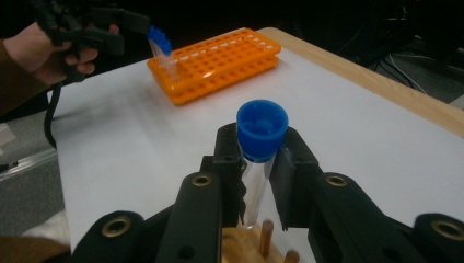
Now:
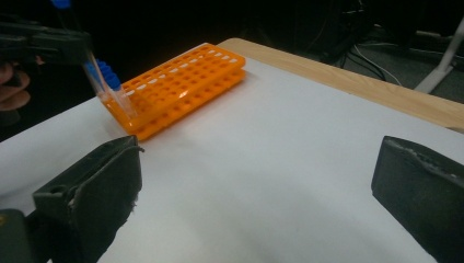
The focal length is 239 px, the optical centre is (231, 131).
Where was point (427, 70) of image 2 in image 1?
[462, 91]
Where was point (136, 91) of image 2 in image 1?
[179, 60]
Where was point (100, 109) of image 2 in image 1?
[142, 73]
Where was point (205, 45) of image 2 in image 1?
[244, 29]
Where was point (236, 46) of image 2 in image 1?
[273, 35]
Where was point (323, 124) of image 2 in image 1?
[343, 115]
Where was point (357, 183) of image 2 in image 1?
[364, 168]
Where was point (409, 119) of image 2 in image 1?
[425, 124]
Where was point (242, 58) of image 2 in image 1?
[278, 46]
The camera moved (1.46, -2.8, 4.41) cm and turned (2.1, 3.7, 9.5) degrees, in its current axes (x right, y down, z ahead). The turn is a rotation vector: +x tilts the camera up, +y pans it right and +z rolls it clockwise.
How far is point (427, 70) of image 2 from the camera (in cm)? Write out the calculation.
Same point in image 1: (462, 91)
Lens distortion: small
With the camera's turn undone = (462, 91) rotated by (-2.1, -3.7, -9.5) degrees = (424, 68)
Parallax in x = 424 - 427 = -3 px, too small to triangulate
Depth: about 144.7 cm
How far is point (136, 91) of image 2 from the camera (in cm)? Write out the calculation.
Same point in image 1: (179, 60)
Lens distortion: small
With the camera's turn undone = (179, 60) rotated by (-2.1, -3.7, -9.5) degrees = (153, 79)
Parallax in x = 153 - 136 = 17 px
Pixels from centre = 153 - 231 = -78 px
Depth = (focal length * move right - pixels from centre * move ahead) / parallax = (239 * 1.46 - (-78) * 4.41) / 17 = (348.94 - (-343.98)) / 17 = 692.92 / 17 = 40.8 cm
